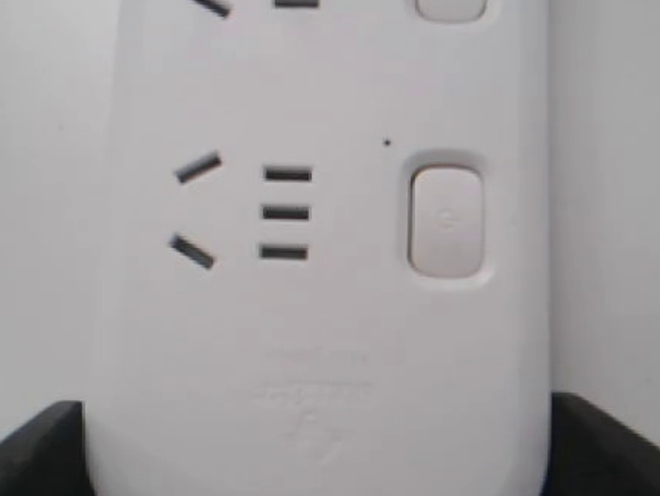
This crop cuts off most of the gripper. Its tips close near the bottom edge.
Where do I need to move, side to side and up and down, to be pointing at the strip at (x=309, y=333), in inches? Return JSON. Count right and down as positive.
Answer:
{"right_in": 0.0, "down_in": -1.0}
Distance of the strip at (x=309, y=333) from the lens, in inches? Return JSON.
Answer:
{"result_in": 4.3}
